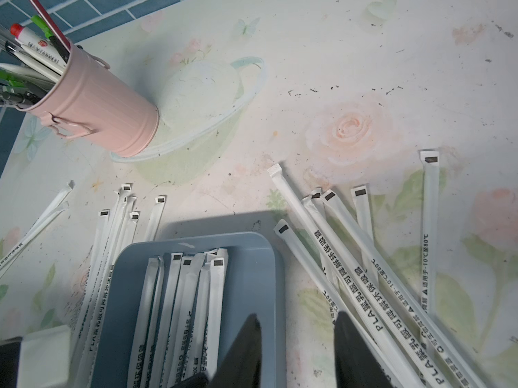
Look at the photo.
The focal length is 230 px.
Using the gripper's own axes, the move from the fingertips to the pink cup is twenty-five centimetres left, five centimetres up and twenty-three centimetres forward.
